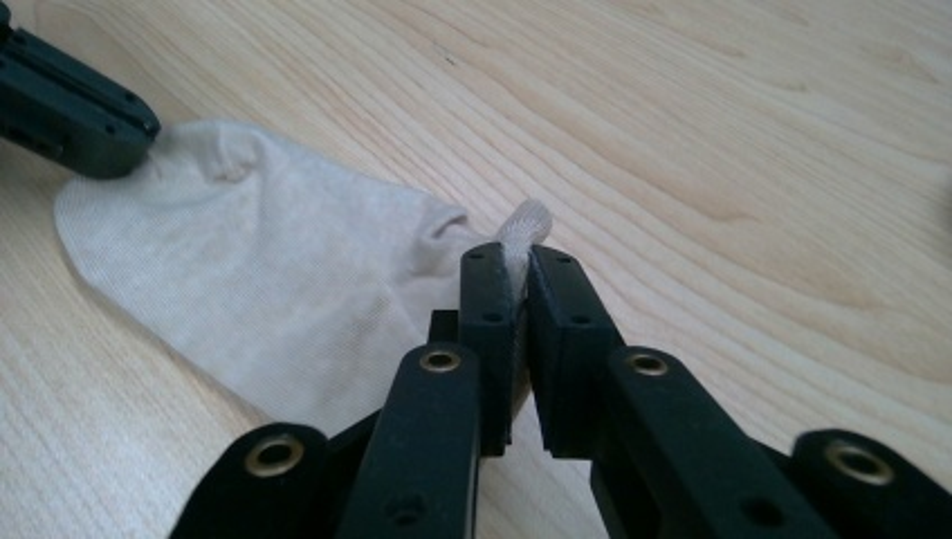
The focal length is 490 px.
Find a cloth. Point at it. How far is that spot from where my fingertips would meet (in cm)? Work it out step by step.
Where the fingertips would meet: pixel (513, 297), depth ≈ 11.2 cm
Cloth: pixel (279, 259), depth ≈ 14.7 cm
Forward = object depth - fingertip depth = 14.7 - 11.2 = 3.5 cm
Right of the fingertips ≈ -6.8 cm
Down from the fingertips ≈ -0.9 cm
Total distance = √(forward² + right² + down²) = √(3.5² + (-6.8)² + (-0.9)²) = 7.7 cm
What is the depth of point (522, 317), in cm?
9.7
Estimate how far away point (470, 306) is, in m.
0.081
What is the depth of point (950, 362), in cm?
15.6
